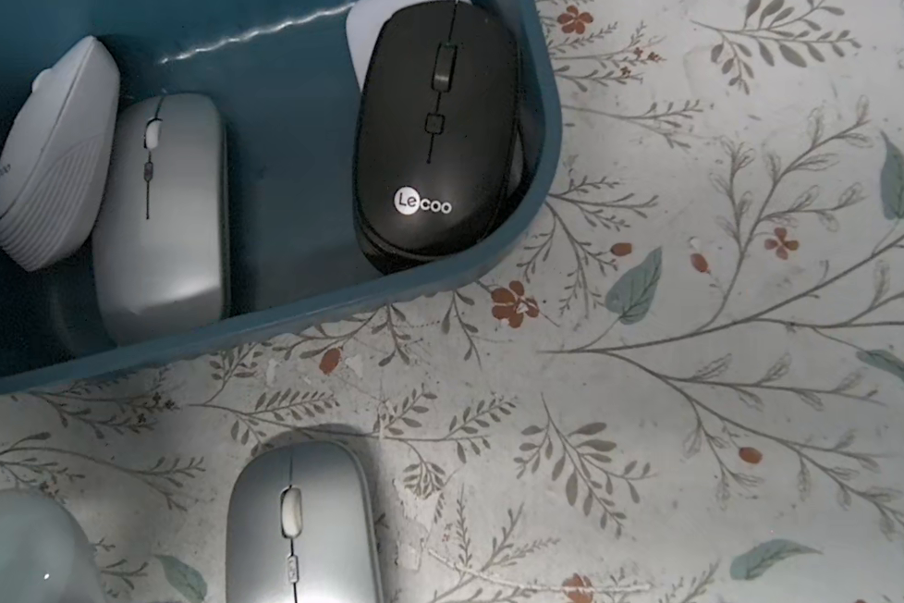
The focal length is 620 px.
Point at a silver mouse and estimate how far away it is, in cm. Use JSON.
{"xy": [302, 560], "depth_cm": 22.2}
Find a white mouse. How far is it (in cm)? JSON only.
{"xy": [62, 132], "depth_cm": 24.5}
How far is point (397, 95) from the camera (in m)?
0.221
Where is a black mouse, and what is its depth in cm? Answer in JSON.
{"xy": [438, 91], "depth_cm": 21.9}
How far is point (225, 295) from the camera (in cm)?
25.5
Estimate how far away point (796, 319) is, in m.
0.244
